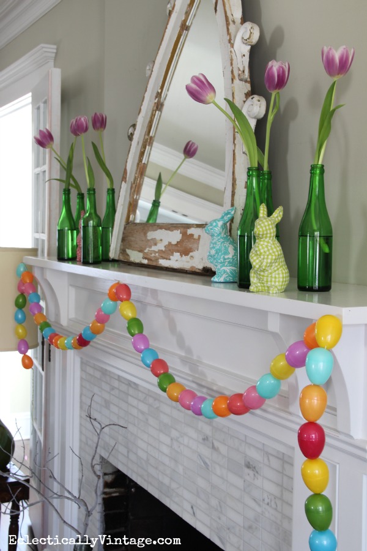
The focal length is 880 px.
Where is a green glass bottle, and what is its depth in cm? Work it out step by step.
Position in the image: (315, 238)
Endpoints: (313, 291), (317, 164)
Apparent size = sqrt((317 - 313)^2 + (291 - 164)^2) = 127 px
Physical size: about 22.4 cm
Distance from the camera = focal length * physical size / apparent size = 880 * 22.4 / 127 = 155.2 cm
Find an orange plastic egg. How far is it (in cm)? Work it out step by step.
Position in the image: (312, 402)
Endpoints: (311, 421), (314, 384)
Apparent size = sqrt((314 - 311)^2 + (421 - 384)^2) = 37 px
Physical size: about 5.8 cm
Distance from the camera = focal length * physical size / apparent size = 880 * 5.8 / 37 = 137.9 cm
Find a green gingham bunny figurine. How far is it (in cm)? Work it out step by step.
Position in the image: (268, 255)
Endpoints: (265, 204), (268, 292)
Apparent size = sqrt((268 - 265)^2 + (292 - 204)^2) = 88 px
Physical size: about 15.4 cm
Distance from the camera = focal length * physical size / apparent size = 880 * 15.4 / 88 = 154.0 cm
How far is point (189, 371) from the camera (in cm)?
191.1
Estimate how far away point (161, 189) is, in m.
2.152
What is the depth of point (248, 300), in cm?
152.9
